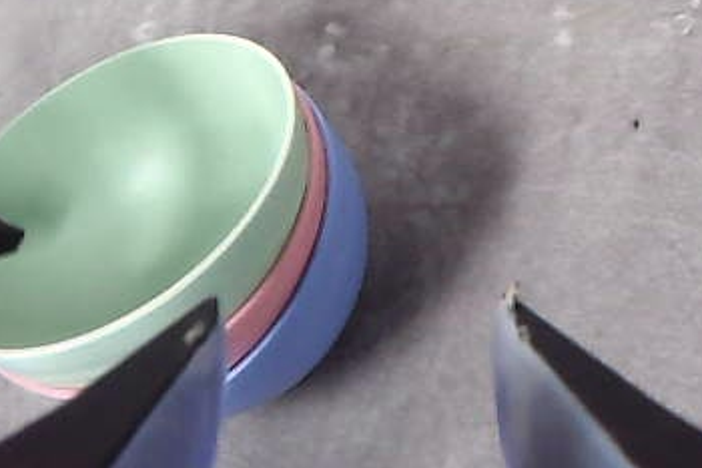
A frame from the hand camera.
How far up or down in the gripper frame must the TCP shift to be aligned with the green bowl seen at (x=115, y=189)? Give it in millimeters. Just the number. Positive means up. -87
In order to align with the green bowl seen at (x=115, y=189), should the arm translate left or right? left
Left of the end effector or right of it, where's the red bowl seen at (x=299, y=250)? left
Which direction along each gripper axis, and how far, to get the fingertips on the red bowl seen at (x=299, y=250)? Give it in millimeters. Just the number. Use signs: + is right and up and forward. (-20, -67, 149)
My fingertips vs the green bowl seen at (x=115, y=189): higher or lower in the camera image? Lower
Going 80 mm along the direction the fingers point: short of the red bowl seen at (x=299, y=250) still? Yes
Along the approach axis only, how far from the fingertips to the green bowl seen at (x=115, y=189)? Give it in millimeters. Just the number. 243
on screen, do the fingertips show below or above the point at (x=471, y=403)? Above
